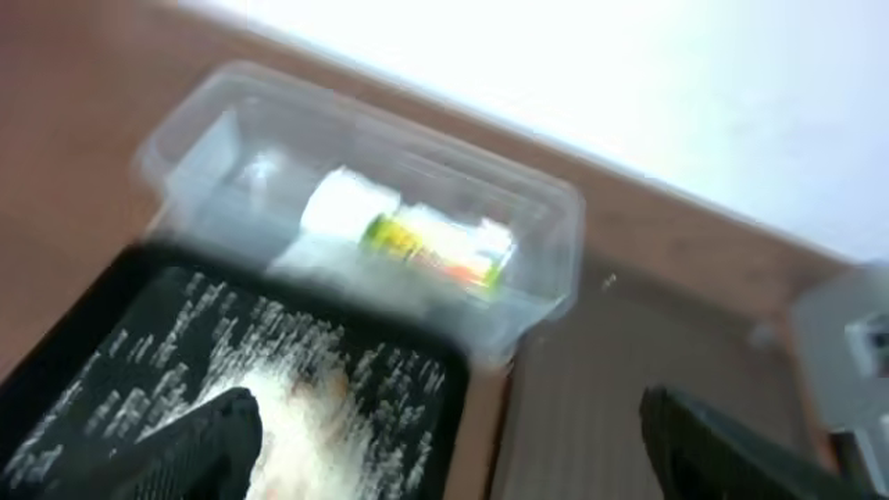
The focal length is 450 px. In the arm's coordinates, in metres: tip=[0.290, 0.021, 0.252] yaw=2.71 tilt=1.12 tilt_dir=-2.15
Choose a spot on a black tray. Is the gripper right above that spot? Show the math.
Black tray: at (134, 299)
Going straight down, the gripper lands: below the image
Offset right in the image ≈ -0.170 m
Offset up in the image ≈ 0.142 m
Image right, in the arm's axes = (cos(yaw), sin(yaw)) = (cos(2.71), sin(2.71)) = (-0.908, 0.418)
Image up, in the arm's axes = (-sin(yaw), cos(yaw)) = (-0.418, -0.908)
Move = offset right × image right + offset up × image up = -0.170 × (-0.908, 0.418) + 0.142 × (-0.418, -0.908) = (0.095, -0.200) m
Target = tip + move = (0.290, 0.021) + (0.095, -0.200) = (0.385, -0.179) m
Length of the move = √(0.095² + (-0.200)²) = 0.221 m
Lined up (within 0.02 m)? 0.221 ≥ 0.02, so no
